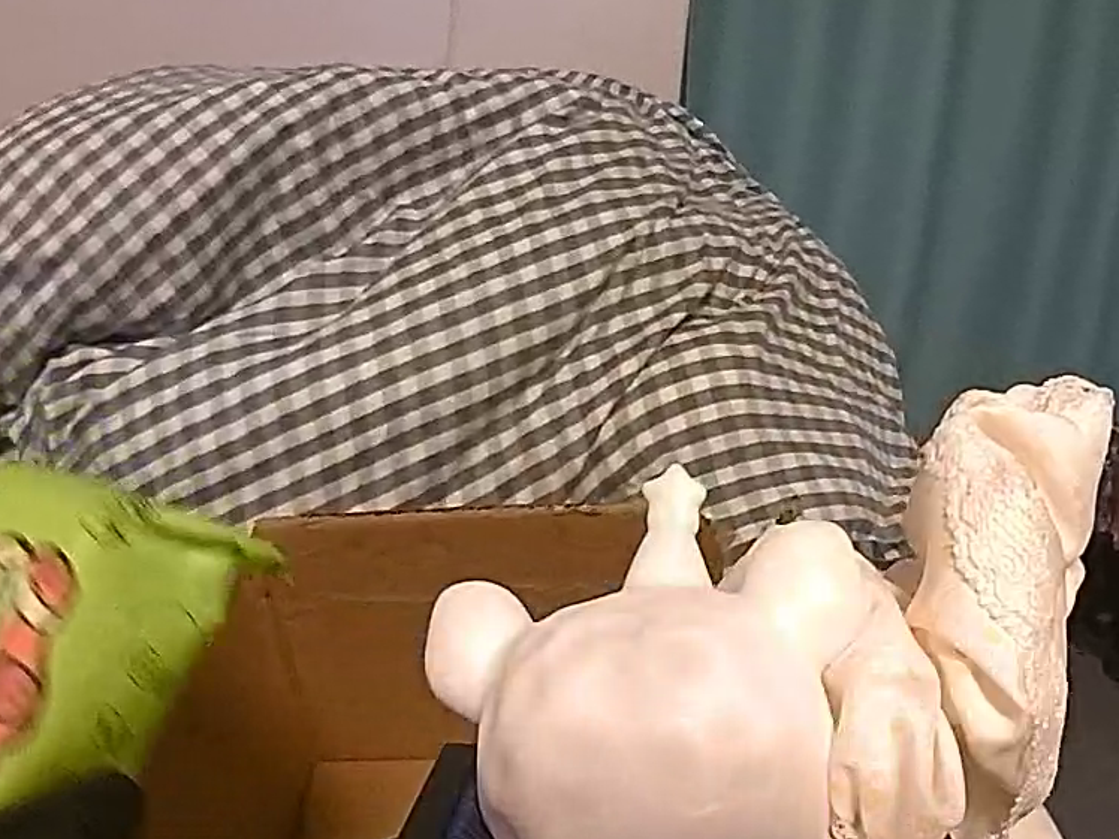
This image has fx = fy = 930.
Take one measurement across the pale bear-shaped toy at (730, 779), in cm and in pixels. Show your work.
Real size ≈ 5.4 cm
Endpoints: (481, 797), (959, 763)
Apparent size = √((959 − 481)² + (797 − 763)²) = 479 px
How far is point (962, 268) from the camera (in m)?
1.52
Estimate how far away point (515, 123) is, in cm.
57.1
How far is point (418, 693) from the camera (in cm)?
43.6
